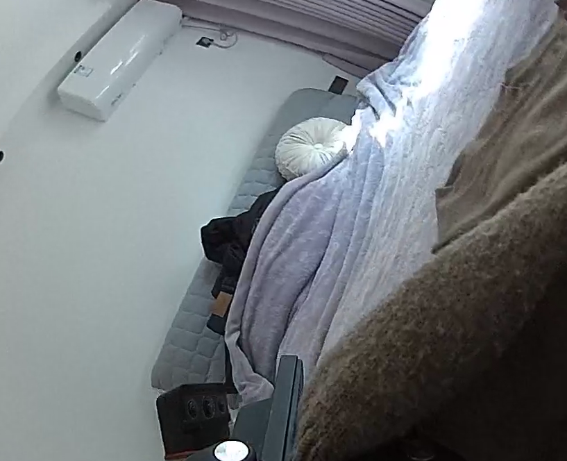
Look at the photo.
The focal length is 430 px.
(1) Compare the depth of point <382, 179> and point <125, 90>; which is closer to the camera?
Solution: point <382, 179>
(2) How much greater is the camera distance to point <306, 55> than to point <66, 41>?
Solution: Point <306, 55> is 0.44 m farther back.
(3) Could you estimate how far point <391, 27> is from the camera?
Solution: Somewhere near 2.14 m.
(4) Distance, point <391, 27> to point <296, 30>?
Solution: Somewhere around 0.61 m.
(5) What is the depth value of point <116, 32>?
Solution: Maybe 2.32 m.
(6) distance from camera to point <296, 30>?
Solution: Its depth is about 2.45 m.
